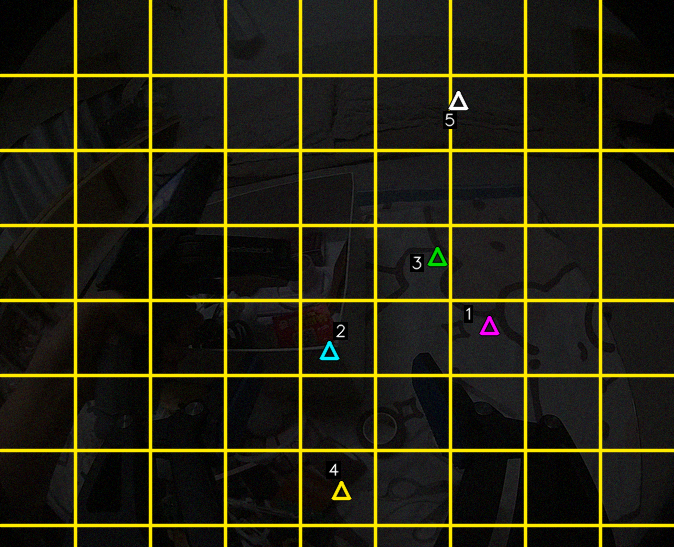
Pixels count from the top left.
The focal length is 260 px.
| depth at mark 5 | 56 cm |
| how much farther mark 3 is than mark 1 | 9 cm |
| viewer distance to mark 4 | 17 cm |
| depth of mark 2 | 16 cm |
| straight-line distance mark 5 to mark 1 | 71 cm |
